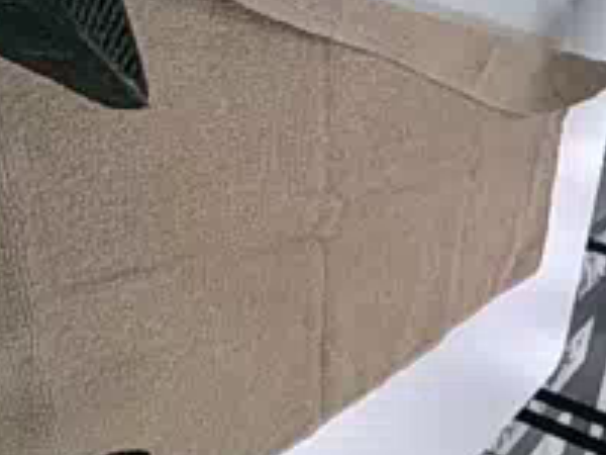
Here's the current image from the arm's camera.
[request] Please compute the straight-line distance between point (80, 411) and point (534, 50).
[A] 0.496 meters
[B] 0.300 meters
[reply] A
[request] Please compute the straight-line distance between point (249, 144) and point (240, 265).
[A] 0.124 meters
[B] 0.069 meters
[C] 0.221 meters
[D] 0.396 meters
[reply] B
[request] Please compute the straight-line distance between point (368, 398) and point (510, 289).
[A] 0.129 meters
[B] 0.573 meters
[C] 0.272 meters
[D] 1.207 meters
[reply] C
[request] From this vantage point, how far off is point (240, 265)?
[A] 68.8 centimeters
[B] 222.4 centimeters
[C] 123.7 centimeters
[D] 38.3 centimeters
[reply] D
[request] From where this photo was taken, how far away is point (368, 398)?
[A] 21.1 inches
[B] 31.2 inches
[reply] A
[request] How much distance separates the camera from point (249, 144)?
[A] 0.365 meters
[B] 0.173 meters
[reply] A
